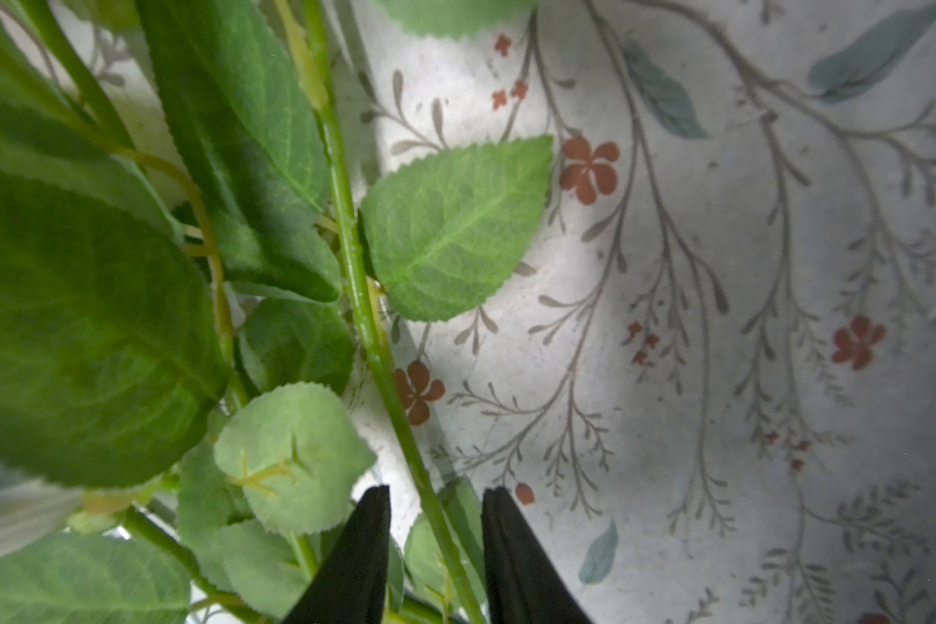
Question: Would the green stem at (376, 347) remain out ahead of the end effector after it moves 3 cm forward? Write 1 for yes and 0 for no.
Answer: 0

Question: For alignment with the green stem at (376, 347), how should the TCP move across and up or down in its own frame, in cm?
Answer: The in-plane displacement from the gripper axis to the green stem at (376, 347) amounts to 2.1 cm left and 3.8 cm up.

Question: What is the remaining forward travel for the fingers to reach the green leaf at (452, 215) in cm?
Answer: In the pointing direction, the distance still to close between the jaws and the green leaf at (452, 215) is 1.4 cm.

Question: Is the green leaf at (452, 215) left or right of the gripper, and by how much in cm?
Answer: With respect to the gripper tips, the lateral displacement of the green leaf at (452, 215) is 0.2 cm left.

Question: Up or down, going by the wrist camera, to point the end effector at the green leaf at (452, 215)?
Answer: To line up on the green leaf at (452, 215), the camera view shows the gripper should go up.

